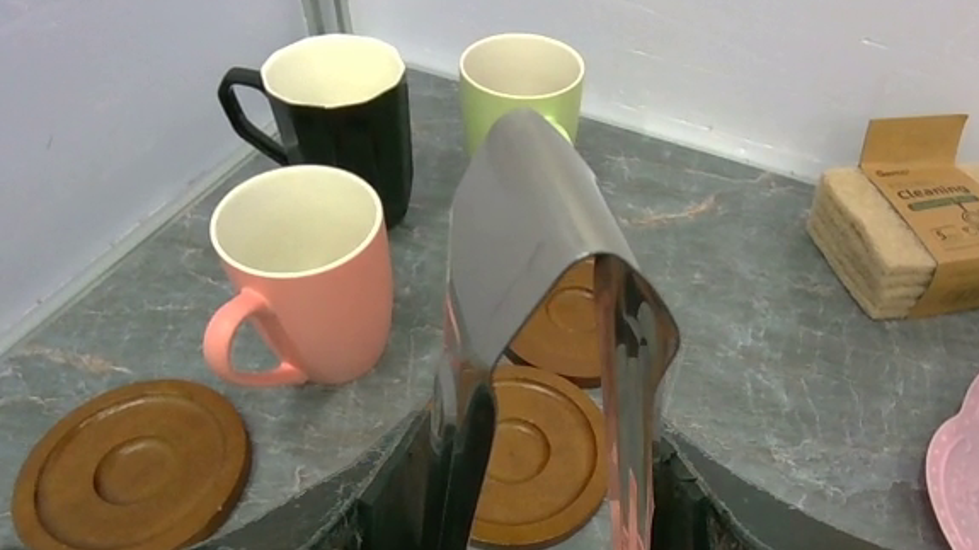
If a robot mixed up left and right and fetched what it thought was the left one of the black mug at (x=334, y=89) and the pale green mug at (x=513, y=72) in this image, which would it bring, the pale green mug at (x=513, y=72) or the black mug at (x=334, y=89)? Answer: the pale green mug
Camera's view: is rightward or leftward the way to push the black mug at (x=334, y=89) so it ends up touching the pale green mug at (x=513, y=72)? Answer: rightward
